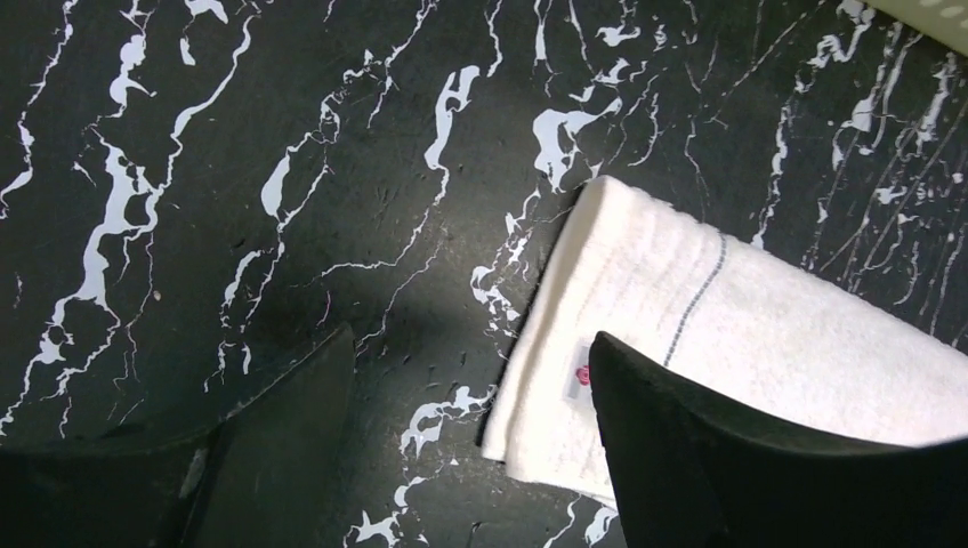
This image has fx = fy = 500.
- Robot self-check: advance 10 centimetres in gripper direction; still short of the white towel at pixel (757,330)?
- no
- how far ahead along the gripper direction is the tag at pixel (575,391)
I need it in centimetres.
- Still 3.2 centimetres.
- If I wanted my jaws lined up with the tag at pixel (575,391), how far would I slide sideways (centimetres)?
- Roughly 5.1 centimetres right.
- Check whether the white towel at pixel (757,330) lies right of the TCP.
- yes
